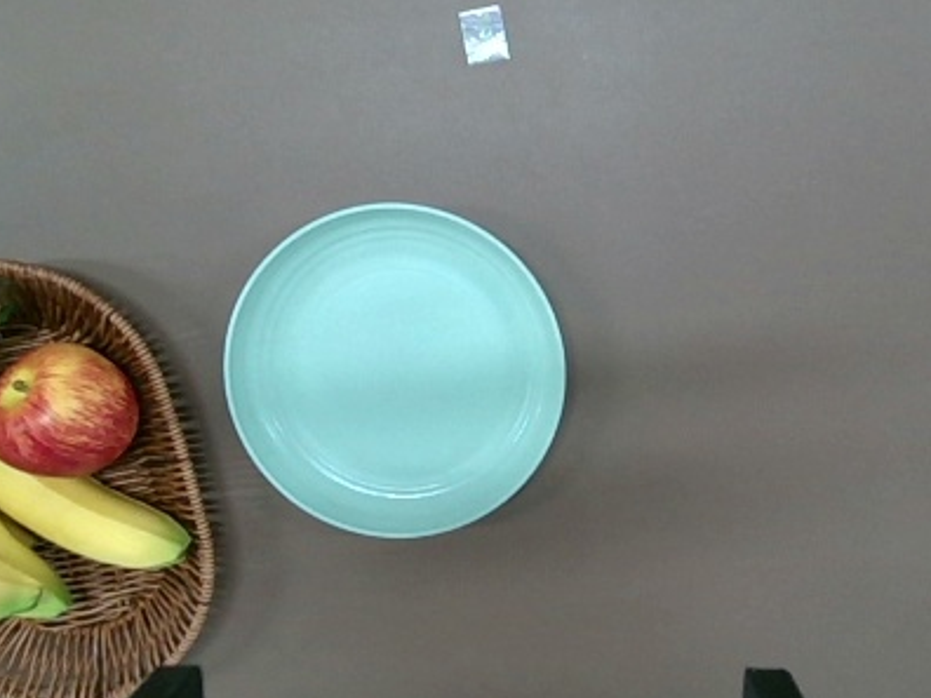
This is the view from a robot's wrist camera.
Input: Which way should the camera pan to push the brown wicker basket at [128, 623] further from the centre of the view, right or left?
Output: right
Input: Suppose a drawer is sized exactly for the pale mint-green plate at [396, 370]. Could the red-yellow apple go in it?
Output: yes
Input: If the pale mint-green plate at [396, 370] were laid flat and centered on top of the red-yellow apple, would it overhang the edges?
Output: yes
Input: Which side should I shove the red-yellow apple from, left or right, so it slides out of the frame across the more distant side edge?
Output: left
